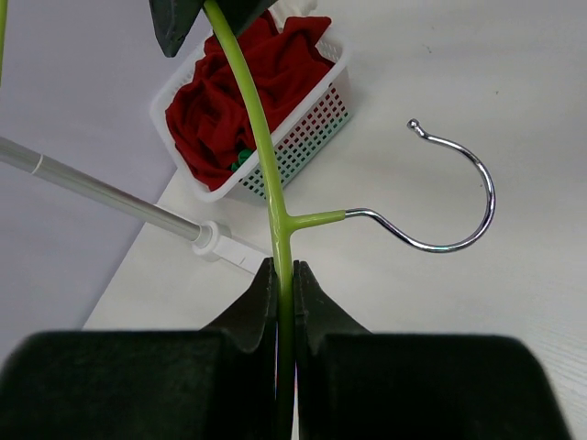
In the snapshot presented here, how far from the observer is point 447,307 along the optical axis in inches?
13.09

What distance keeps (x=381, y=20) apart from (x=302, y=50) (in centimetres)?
21.9

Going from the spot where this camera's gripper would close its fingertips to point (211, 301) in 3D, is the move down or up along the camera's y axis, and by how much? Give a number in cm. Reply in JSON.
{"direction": "down", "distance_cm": 9.0}

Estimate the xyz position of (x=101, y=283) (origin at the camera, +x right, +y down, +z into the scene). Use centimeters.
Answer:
(-36.4, 11.3, 66.7)

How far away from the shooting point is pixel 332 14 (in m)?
0.632

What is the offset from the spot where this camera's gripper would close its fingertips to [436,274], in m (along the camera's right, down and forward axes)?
(0.141, 0.031, 0.201)

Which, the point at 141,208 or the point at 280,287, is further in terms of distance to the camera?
the point at 141,208

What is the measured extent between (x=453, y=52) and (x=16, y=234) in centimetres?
68.5

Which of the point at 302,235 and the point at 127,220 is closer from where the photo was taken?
the point at 302,235

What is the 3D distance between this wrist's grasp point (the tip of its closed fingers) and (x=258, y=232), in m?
0.362

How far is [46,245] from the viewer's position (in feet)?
1.915

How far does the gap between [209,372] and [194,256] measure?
554 mm

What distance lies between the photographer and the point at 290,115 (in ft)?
1.327

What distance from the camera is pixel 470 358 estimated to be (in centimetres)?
3.2

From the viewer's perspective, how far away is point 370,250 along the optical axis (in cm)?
40.0

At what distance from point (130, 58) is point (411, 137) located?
1.582 ft

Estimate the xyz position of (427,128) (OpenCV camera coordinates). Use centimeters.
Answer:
(15.9, -11.3, 42.4)

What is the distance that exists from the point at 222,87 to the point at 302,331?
44.4 cm

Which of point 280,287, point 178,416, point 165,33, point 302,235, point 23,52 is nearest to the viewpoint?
point 178,416

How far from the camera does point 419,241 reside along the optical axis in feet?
1.221

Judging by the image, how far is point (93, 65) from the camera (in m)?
0.562

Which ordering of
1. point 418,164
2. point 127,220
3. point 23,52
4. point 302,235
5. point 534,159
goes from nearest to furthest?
point 534,159
point 418,164
point 302,235
point 23,52
point 127,220

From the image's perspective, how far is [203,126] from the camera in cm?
45.9

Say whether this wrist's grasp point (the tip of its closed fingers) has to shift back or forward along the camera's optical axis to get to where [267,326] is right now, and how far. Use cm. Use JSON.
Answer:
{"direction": "back", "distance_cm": 6.8}

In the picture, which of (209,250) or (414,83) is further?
(209,250)

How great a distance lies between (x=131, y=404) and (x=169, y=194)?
69.3cm

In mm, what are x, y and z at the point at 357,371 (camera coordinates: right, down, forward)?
(6, 13, 32)
